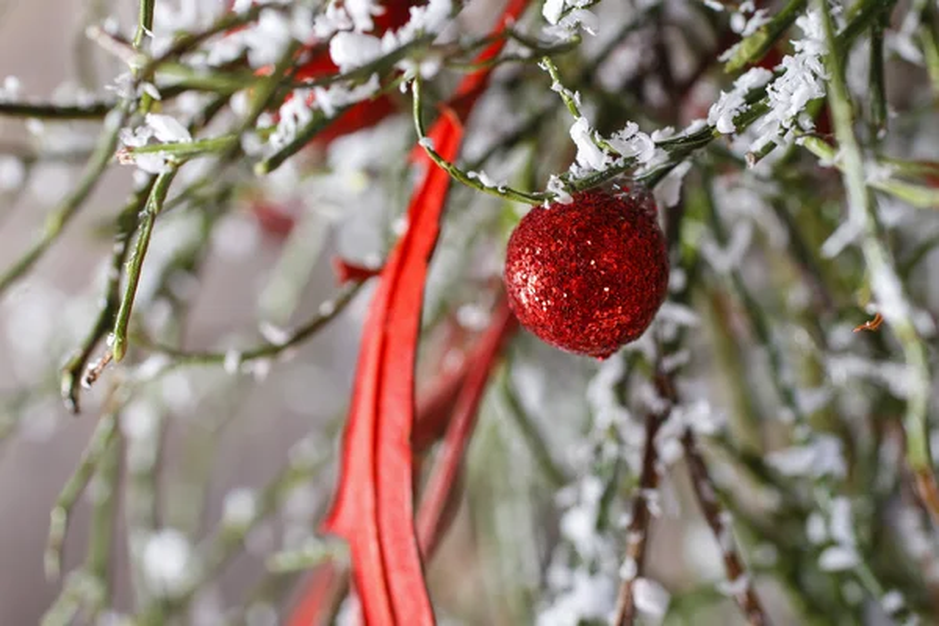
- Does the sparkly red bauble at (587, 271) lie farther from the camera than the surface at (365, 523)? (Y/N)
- N
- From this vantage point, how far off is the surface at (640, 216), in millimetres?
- Somewhere near 211 mm.
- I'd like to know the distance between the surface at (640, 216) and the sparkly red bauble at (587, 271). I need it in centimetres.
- Around 1.2 cm, point to point.
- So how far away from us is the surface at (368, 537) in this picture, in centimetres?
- 24.5 cm or so.
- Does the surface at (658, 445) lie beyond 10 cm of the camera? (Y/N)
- Y
